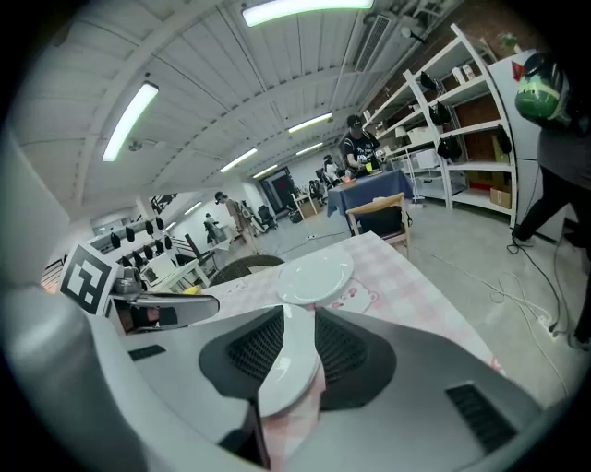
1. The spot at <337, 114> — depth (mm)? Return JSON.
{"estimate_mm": 3692}
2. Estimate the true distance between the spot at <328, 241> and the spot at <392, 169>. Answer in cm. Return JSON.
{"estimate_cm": 212.6}
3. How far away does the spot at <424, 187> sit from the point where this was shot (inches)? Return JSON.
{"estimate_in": 69.0}
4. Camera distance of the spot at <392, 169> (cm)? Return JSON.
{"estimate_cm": 243.8}
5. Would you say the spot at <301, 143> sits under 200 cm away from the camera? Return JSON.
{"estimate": false}
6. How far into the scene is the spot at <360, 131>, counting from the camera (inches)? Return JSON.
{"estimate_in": 53.9}
